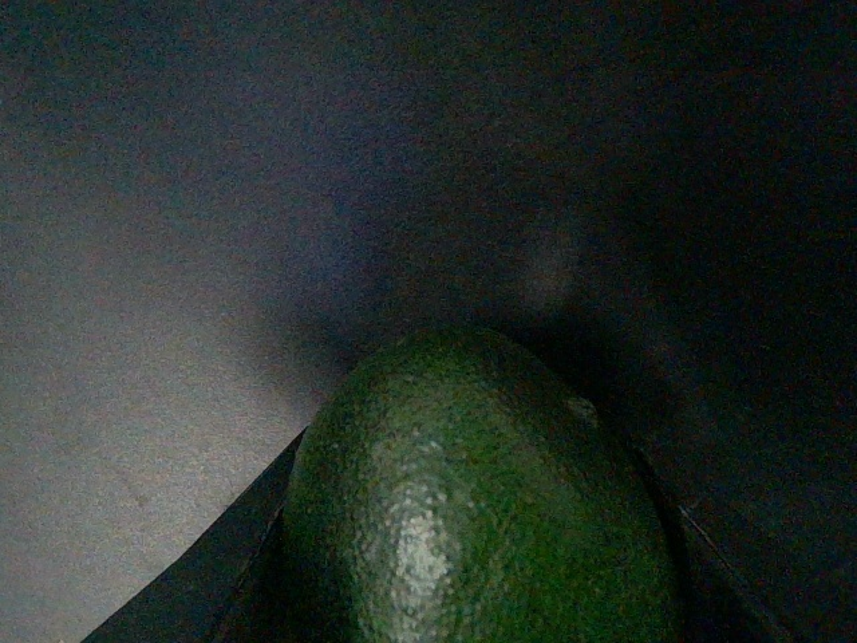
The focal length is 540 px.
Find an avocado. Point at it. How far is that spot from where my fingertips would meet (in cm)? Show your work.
Where the fingertips would meet: pixel (470, 447), depth ~ 10.0 cm
Avocado: pixel (462, 505), depth ~ 6.2 cm
Forward = object depth - fingertip depth = 6.2 - 10.0 = -3.8 cm
Right of the fingertips ~ -0.4 cm
Down from the fingertips ~ -0.2 cm
Straight-line distance = sqrt(forward**2 + right**2 + down**2) = sqrt((-3.8)**2 + (-0.4)**2 + (-0.2)**2) = 3.8 cm
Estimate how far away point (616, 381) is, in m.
0.113
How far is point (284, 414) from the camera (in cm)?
11.1
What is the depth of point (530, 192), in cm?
10.5
